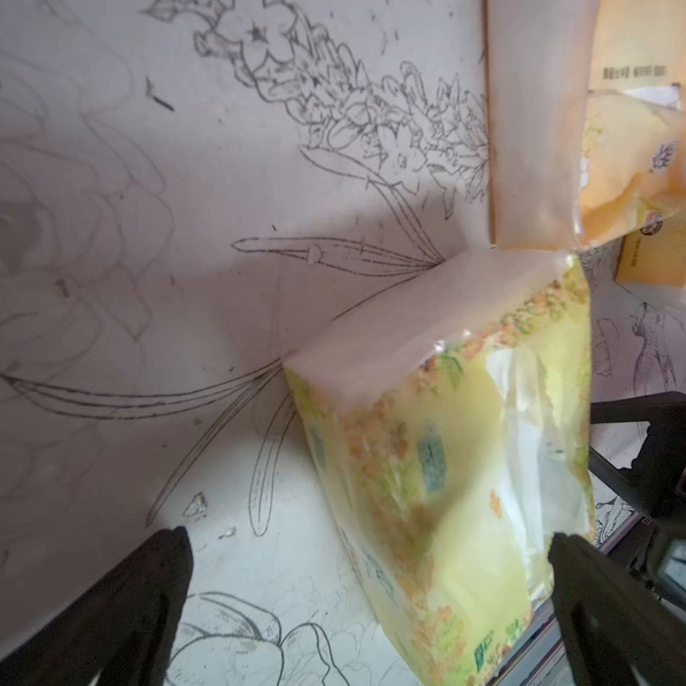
Input: Which way must you shift to be aligned with the pale yellow tissue pack at (441, 387): left or right? Reply in plain English.
Output: Right, as far as I can tell.
Input: How much more forward travel do the fingers need to be level with the pale yellow tissue pack at (441, 387)? Reply in plain English.
Output: 1.8 cm from the fingertips.
